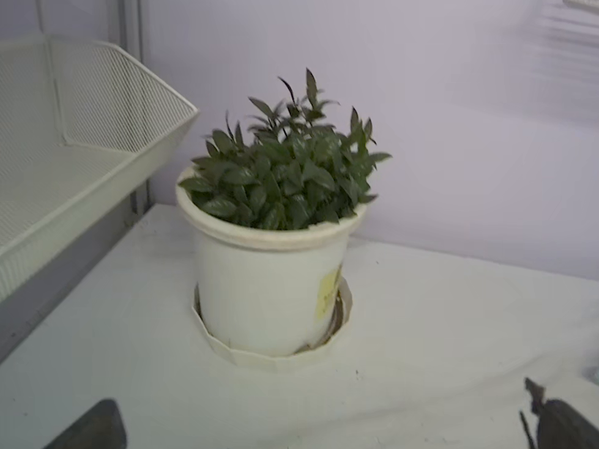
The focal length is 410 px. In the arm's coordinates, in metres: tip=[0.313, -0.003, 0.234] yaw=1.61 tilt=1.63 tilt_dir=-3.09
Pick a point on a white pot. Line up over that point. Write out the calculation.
White pot: pixel (270, 276)
Spot straight below the gripper: below the picture
Error right in the picture ≈ -0.035 m
Error up in the picture ≈ 0.202 m
Picture right, in the arm's axes = (cos(yaw), sin(yaw)) = (cos(1.61), sin(1.61)) = (-0.039, 0.999)
Picture up, in the arm's axes = (-sin(yaw), cos(yaw)) = (-0.999, -0.039)
Move = error right × picture right + error up × picture up = -0.035 × (-0.039, 0.999) + 0.202 × (-0.999, -0.039) = (-0.200, -0.043) m
Goal = tip + move = (0.313, -0.003) + (-0.200, -0.043) = (0.113, -0.046) m
Distance to move = √((-0.200)² + (-0.043)²) = 0.205 m
Lined up already (within 0.02 m)? 0.205 ≥ 0.02, so no
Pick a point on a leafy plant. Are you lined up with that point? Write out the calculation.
Leafy plant: pixel (291, 181)
Spot straight below the gripper: below the picture
Error right in the picture ≈ -0.029 m
Error up in the picture ≈ 0.221 m
Picture right, in the arm's axes = (cos(yaw), sin(yaw)) = (cos(1.61), sin(1.61)) = (-0.039, 0.999)
Picture up, in the arm's axes = (-sin(yaw), cos(yaw)) = (-0.999, -0.039)
Move = error right × picture right + error up × picture up = -0.029 × (-0.039, 0.999) + 0.221 × (-0.999, -0.039) = (-0.220, -0.038) m
Goal = tip + move = (0.313, -0.003) + (-0.220, -0.038) = (0.093, -0.041) m
Distance to move = √((-0.220)² + (-0.038)²) = 0.223 m
Lined up (within 0.02 m)? 0.223 ≥ 0.02, so no
